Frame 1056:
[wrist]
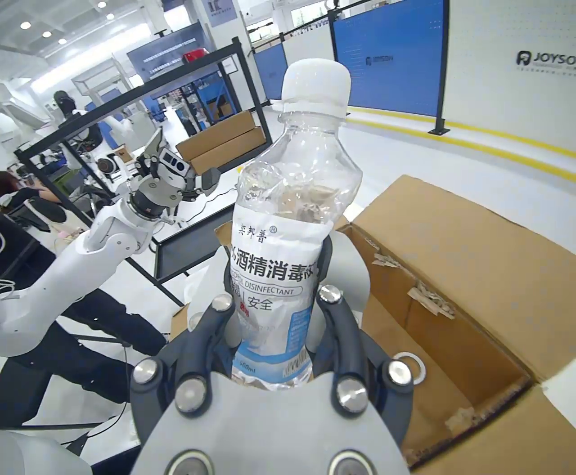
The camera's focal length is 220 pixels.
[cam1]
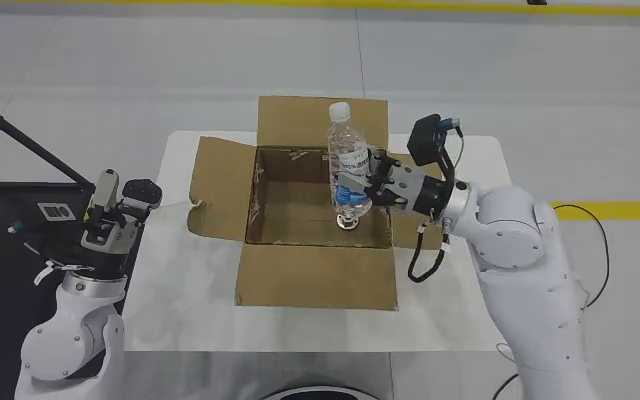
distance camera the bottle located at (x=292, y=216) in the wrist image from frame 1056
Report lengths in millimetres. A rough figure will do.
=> 106 millimeters.
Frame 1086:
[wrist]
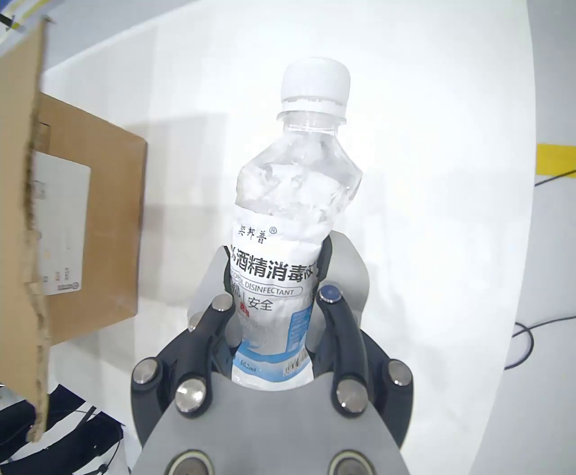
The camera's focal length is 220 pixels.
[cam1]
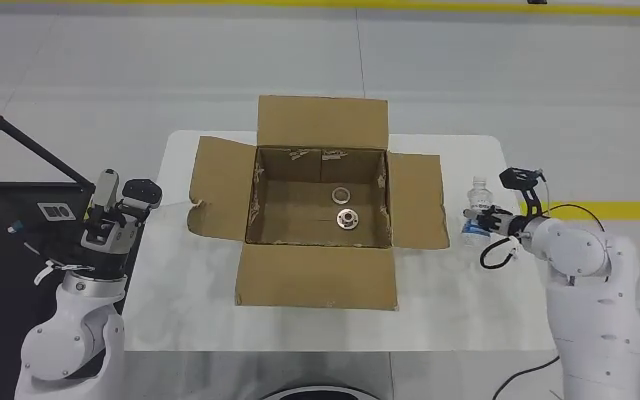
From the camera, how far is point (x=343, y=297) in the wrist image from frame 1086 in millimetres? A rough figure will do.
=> 80 millimeters.
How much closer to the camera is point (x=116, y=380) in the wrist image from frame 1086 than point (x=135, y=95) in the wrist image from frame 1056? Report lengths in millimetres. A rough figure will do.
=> 295 millimeters.
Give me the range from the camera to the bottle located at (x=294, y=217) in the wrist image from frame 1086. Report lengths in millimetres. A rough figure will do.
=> 94 millimeters.
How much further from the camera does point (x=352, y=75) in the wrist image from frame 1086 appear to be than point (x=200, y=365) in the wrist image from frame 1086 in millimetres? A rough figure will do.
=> 130 millimeters.
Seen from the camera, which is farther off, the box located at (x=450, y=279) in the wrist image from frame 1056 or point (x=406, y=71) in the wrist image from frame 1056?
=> Point (x=406, y=71) in the wrist image from frame 1056.
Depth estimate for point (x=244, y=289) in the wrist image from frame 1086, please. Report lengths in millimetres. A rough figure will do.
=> 96 millimeters.
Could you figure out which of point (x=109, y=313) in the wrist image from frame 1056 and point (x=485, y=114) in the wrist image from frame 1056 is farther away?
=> Point (x=485, y=114) in the wrist image from frame 1056.
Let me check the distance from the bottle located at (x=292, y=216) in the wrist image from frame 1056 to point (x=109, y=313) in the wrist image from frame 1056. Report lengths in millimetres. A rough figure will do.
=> 1117 millimeters.
